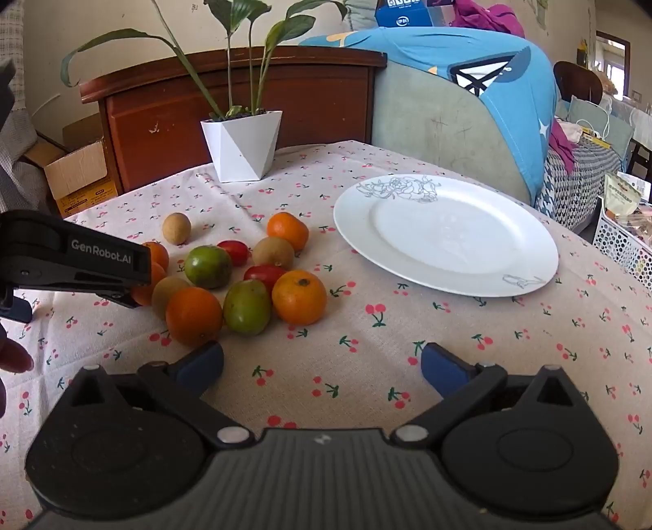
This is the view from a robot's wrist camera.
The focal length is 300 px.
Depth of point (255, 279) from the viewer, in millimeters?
It's about 174 millimeters away.

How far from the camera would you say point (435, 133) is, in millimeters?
It's roughly 428 millimeters from the lens.

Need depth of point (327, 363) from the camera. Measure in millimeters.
It's roughly 152 millimeters from the lens.

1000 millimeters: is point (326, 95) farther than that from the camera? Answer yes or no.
no

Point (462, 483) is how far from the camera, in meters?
Approximately 0.040 meters.

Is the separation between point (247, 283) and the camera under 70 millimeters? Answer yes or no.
no

